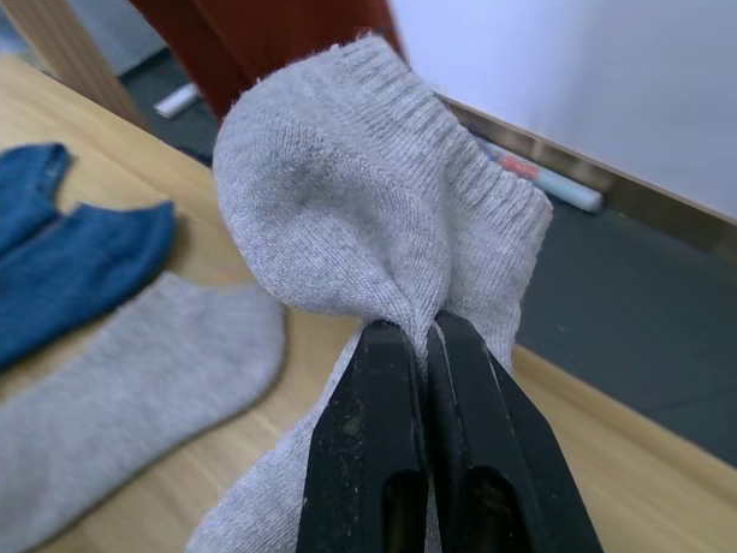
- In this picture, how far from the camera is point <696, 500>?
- Around 16.3 centimeters
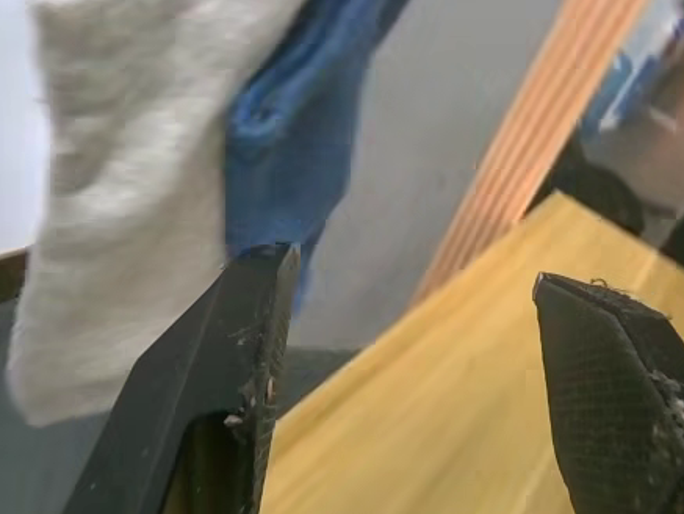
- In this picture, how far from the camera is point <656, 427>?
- Around 6.5 centimeters
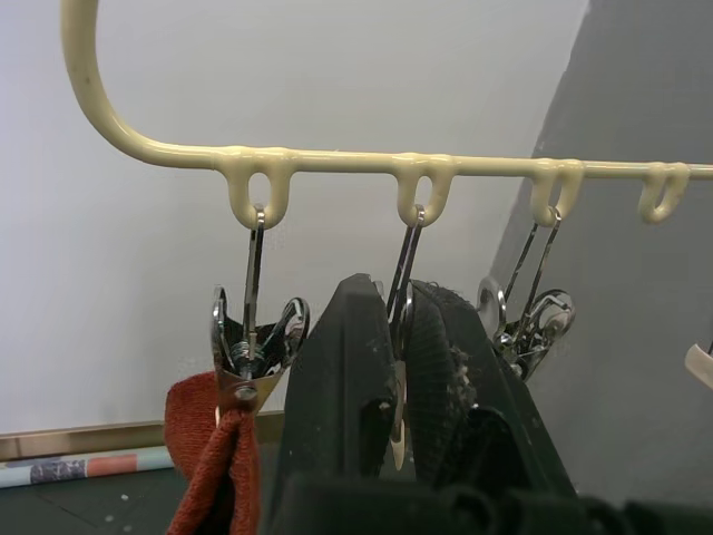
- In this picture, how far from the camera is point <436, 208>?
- Around 12.7 centimeters
